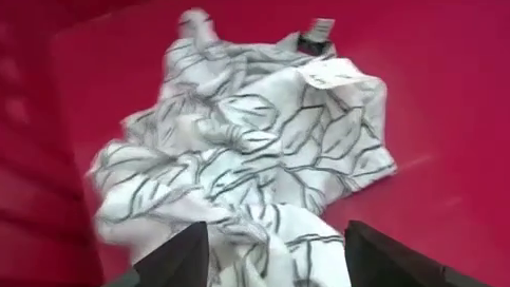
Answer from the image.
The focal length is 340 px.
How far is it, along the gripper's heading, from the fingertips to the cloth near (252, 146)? approximately 0.080 metres
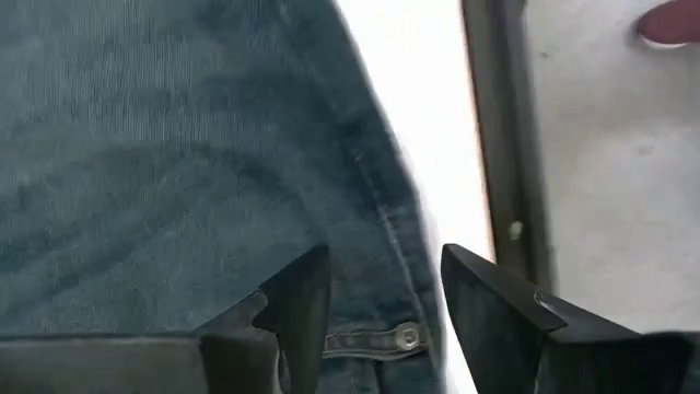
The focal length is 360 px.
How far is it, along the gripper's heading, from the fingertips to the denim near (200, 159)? approximately 0.045 metres
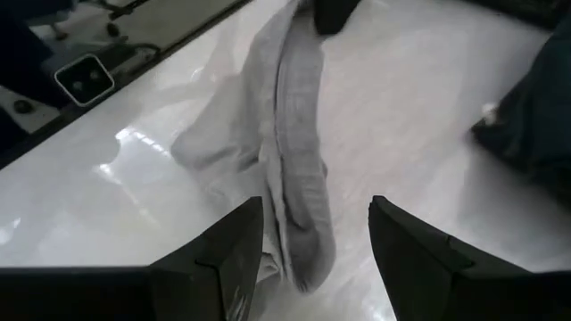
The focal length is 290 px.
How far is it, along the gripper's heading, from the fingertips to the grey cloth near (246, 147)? approximately 0.135 metres
